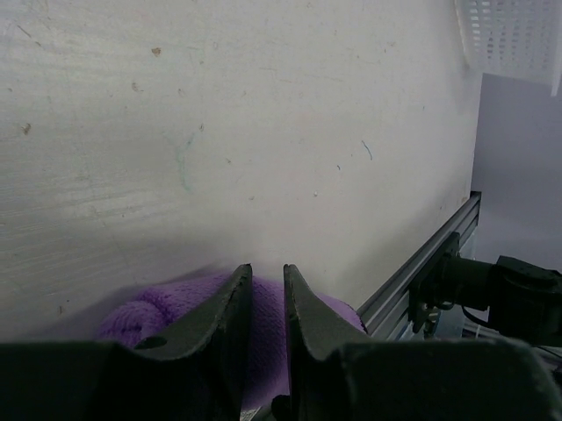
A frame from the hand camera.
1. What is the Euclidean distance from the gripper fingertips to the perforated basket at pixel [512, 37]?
16.3 inches
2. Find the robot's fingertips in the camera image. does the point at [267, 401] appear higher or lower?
lower
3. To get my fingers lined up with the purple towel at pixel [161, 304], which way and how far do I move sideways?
1.4 inches left
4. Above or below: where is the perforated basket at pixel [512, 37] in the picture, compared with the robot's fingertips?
above
